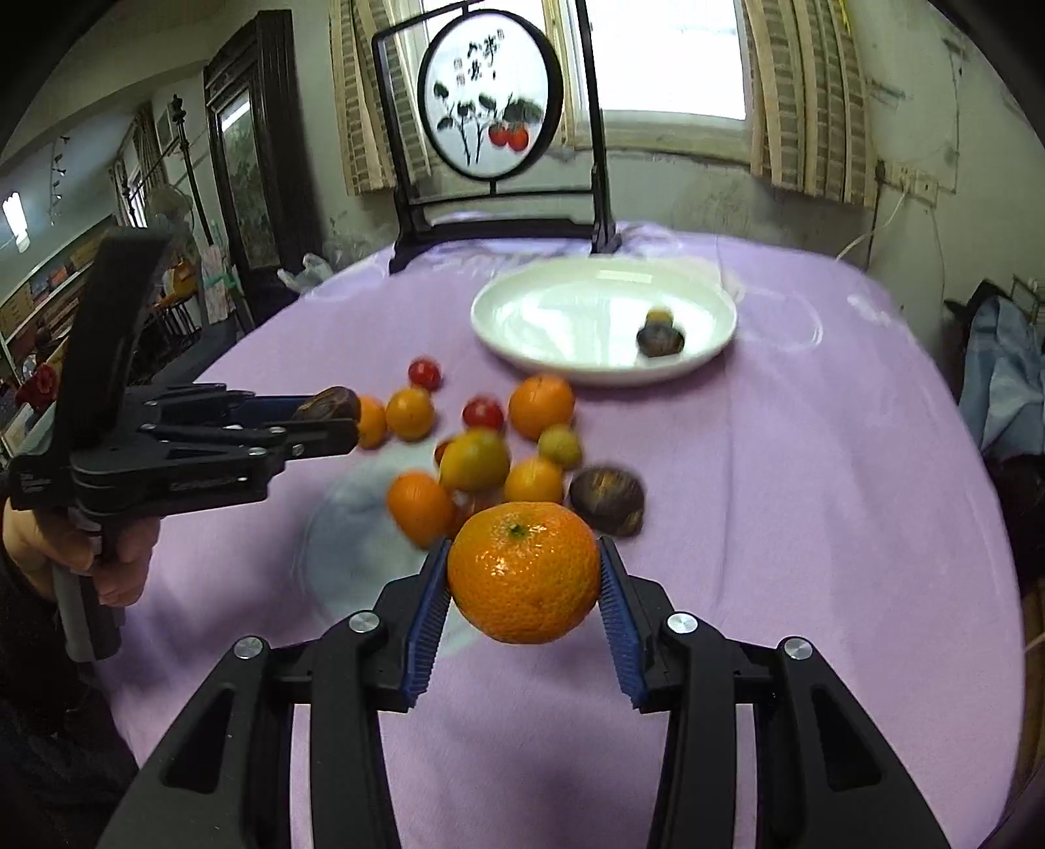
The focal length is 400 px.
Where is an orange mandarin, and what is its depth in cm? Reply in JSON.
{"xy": [522, 571], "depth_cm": 9.6}
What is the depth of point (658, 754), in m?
0.127
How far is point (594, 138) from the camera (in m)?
0.415
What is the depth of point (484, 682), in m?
0.164
